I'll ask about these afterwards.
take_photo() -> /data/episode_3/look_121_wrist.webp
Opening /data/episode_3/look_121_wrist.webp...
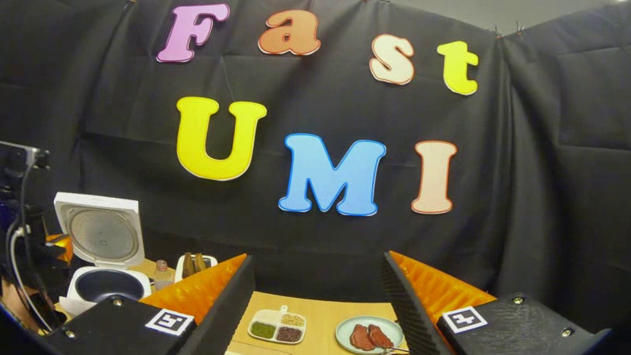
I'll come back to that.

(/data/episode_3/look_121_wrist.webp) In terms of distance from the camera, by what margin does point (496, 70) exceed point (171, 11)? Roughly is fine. 5 in.
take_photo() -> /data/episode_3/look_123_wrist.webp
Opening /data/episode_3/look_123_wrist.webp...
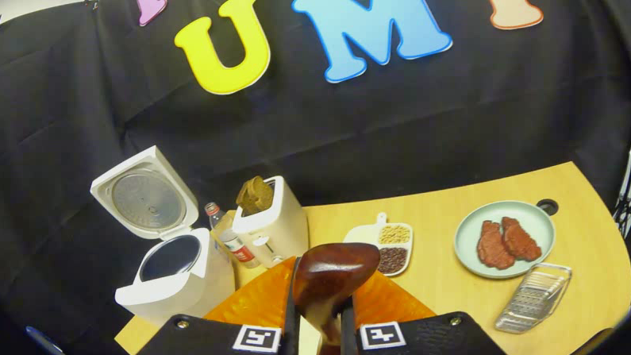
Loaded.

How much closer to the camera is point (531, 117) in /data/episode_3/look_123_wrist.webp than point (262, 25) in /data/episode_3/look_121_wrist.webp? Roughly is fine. 11 in.
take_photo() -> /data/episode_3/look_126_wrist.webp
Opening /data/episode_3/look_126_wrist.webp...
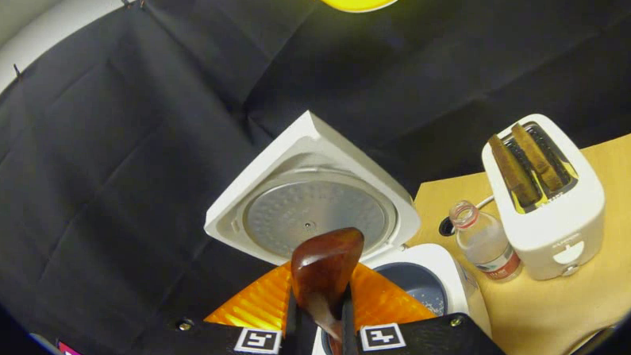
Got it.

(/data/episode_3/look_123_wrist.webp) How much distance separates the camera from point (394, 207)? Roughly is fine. 25 in.
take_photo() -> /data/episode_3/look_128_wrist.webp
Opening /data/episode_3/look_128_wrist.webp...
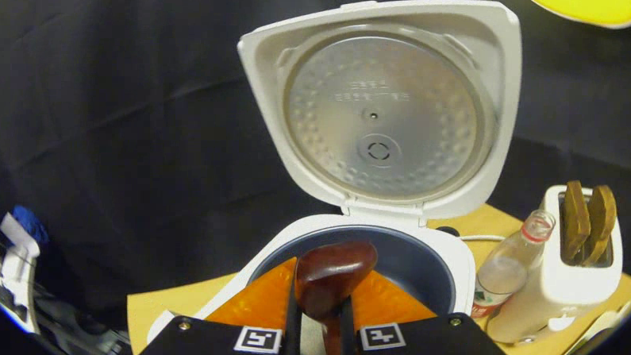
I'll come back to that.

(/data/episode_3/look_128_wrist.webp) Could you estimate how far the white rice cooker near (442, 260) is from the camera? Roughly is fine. 8 in.
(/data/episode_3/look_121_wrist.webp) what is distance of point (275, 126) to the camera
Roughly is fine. 32 in.
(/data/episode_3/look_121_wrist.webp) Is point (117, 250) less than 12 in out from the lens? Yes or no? No.
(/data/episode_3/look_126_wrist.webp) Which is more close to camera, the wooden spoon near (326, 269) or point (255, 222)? The wooden spoon near (326, 269).
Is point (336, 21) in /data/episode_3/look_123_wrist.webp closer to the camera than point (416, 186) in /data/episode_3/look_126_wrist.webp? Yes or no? Yes.
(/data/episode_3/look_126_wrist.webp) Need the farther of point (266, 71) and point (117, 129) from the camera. Point (117, 129).
